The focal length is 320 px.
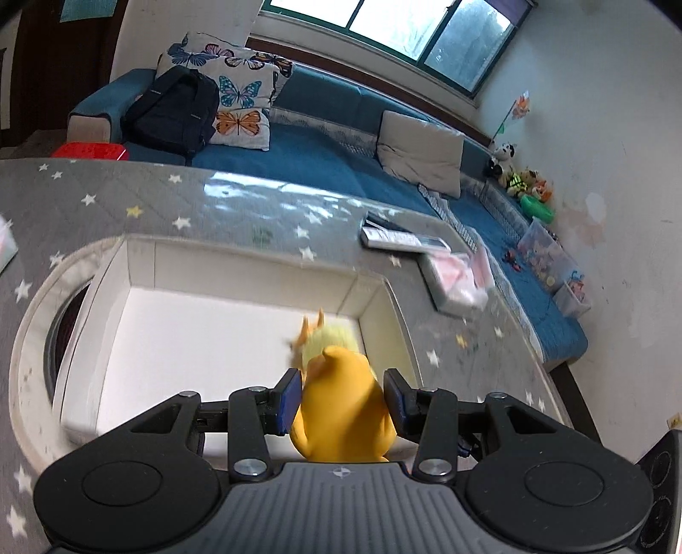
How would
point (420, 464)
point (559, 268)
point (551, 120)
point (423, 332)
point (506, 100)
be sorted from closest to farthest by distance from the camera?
point (420, 464) < point (423, 332) < point (559, 268) < point (551, 120) < point (506, 100)

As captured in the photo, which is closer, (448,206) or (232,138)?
(232,138)

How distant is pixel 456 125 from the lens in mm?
2160

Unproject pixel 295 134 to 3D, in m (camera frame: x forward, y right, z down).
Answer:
(1.542, -0.261, -0.903)

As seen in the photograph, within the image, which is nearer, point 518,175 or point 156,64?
point 156,64

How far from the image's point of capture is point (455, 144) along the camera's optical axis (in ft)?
5.844

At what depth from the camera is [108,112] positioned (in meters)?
0.740

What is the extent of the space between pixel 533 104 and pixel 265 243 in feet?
8.640

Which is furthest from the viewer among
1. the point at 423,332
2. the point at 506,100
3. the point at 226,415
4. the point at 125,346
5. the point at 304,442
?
the point at 506,100

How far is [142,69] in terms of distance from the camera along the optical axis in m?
1.053

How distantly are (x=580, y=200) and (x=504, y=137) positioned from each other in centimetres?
90.4

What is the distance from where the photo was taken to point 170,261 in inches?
10.88

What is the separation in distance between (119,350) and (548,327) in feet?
5.391

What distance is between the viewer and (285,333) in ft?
1.095

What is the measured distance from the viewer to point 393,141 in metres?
1.750

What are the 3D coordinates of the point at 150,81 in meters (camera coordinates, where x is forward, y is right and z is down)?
(0.990, -0.885, -1.007)

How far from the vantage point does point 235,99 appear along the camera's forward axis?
3.923 ft

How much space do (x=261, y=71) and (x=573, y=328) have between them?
2171mm

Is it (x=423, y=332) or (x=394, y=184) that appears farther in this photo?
(x=394, y=184)

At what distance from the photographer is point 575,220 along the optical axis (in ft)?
5.403

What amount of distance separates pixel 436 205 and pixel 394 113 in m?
0.629

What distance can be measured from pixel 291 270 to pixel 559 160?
7.679ft

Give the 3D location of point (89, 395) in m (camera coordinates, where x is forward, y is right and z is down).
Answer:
(0.181, -0.199, 0.075)
